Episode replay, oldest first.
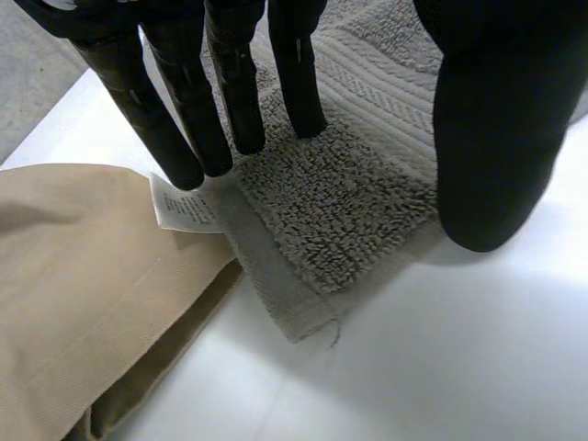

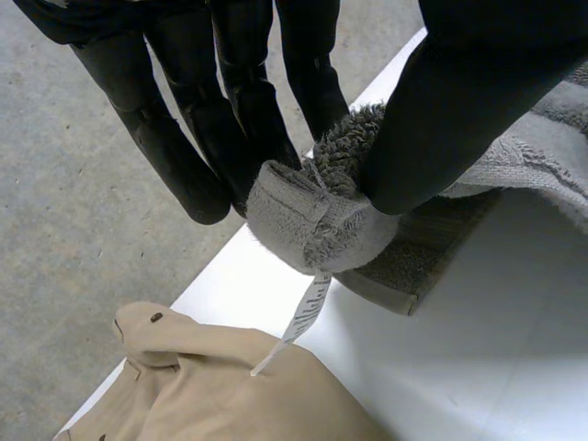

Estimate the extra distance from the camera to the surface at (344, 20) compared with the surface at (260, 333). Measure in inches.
15.2 inches
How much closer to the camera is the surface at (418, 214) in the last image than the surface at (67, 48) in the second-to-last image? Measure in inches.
4.2 inches
